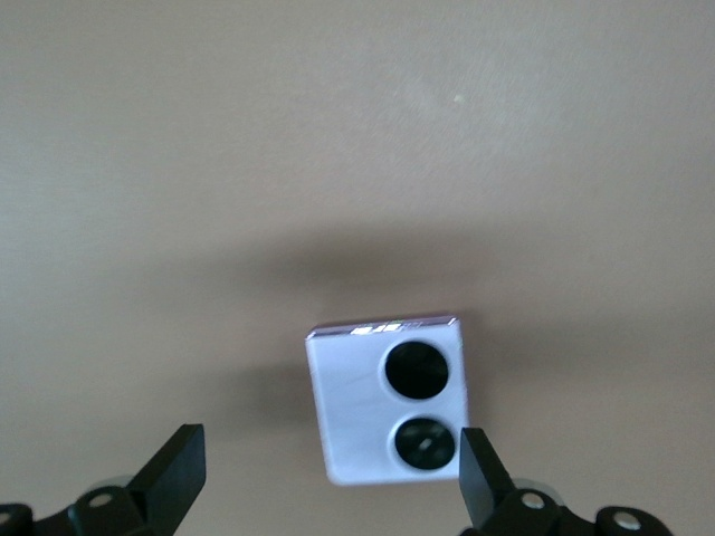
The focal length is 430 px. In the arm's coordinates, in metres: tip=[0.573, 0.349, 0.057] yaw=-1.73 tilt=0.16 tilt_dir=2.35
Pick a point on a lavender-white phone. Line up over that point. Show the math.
Lavender-white phone: at (387, 398)
Going straight down, the gripper lands at: (349, 379)
Gap right in the image: about 0.019 m
Gap up in the image: about -0.009 m
Image right, in the arm's axes = (cos(yaw), sin(yaw)) = (cos(-1.73), sin(-1.73)) = (-0.159, -0.987)
Image up, in the arm's axes = (-sin(yaw), cos(yaw)) = (0.987, -0.159)
Move = gap right * image right + gap up * image up = 0.019 * (-0.159, -0.987) + (-0.009) * (0.987, -0.159) = (-0.012, -0.017) m
New position = tip + move = (0.573, 0.349) + (-0.012, -0.017) = (0.561, 0.332) m
Distance to move = sqrt((-0.012)^2 + (-0.017)^2) = 0.021 m
Lined up before moving (within 0.02 m)? 0.021 >= 0.02, so no
